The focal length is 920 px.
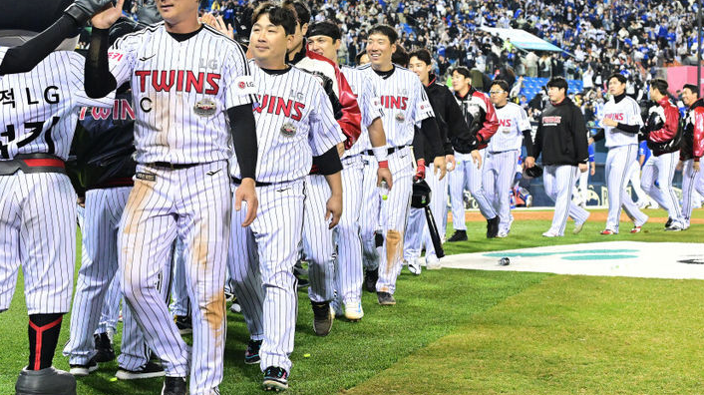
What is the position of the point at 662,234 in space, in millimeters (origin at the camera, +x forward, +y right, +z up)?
(13711, 4596, -552)

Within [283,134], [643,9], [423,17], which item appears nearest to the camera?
[283,134]

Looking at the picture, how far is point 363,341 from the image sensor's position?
6135 millimetres

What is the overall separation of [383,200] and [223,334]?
4065 millimetres

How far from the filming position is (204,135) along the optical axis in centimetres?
427

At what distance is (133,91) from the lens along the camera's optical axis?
434 cm

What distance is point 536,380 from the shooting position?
500cm

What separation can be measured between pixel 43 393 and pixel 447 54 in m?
25.7

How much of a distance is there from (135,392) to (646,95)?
31128mm

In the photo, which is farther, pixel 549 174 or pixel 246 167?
pixel 549 174

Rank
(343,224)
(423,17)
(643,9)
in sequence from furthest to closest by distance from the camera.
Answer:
(643,9)
(423,17)
(343,224)

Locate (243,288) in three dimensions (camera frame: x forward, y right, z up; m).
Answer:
(5.42, -0.64, -0.54)

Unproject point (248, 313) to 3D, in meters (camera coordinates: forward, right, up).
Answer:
(5.51, -0.62, -0.69)

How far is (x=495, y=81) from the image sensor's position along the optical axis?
1423cm

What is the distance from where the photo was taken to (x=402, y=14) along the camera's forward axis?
3251 cm

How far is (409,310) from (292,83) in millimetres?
2698

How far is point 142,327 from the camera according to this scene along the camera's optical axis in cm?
430

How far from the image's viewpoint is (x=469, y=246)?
12392 mm

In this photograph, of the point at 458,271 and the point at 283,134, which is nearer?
the point at 283,134

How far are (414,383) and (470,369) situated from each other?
461mm

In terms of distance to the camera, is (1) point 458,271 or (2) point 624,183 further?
(2) point 624,183

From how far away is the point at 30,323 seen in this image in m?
4.52

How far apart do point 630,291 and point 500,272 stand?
1625mm
